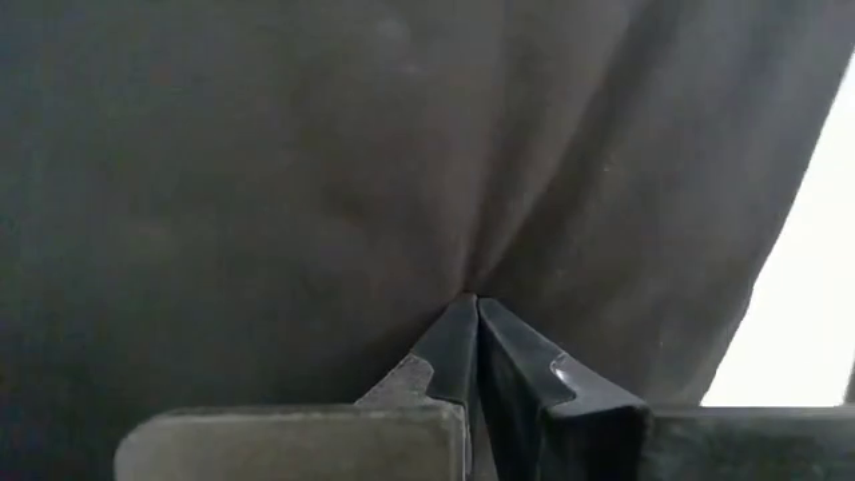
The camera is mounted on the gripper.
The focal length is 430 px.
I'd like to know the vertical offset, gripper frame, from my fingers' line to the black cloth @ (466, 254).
1.2 cm up
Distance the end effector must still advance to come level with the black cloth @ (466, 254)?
1.4 cm
